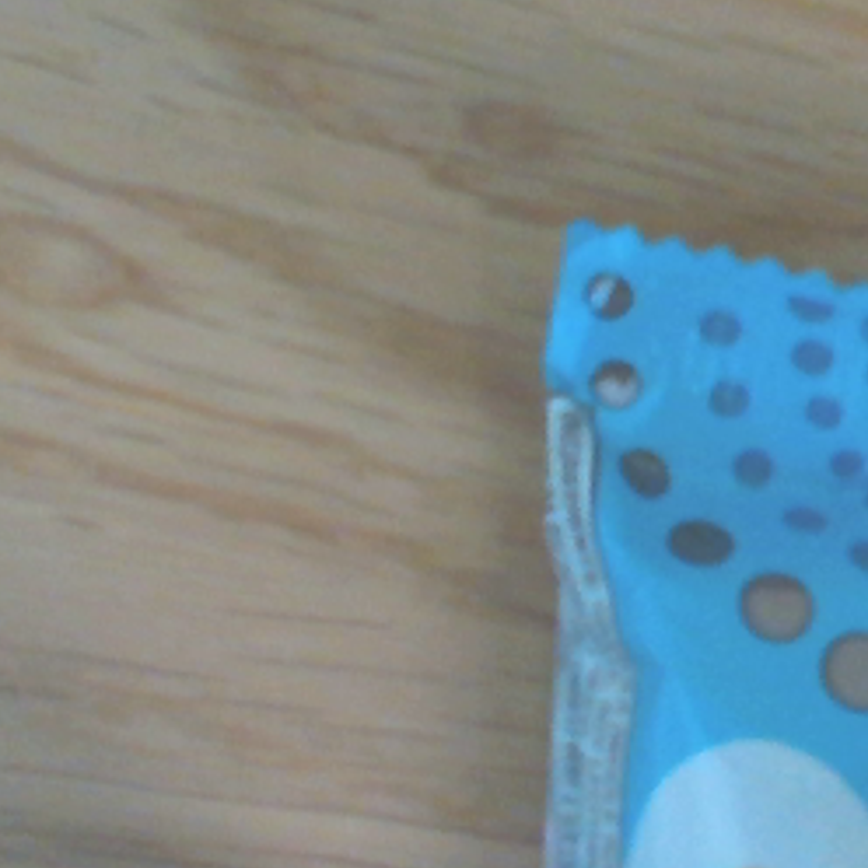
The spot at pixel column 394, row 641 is 0.0 cm above the table.
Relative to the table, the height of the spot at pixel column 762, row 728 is 1.7 cm.
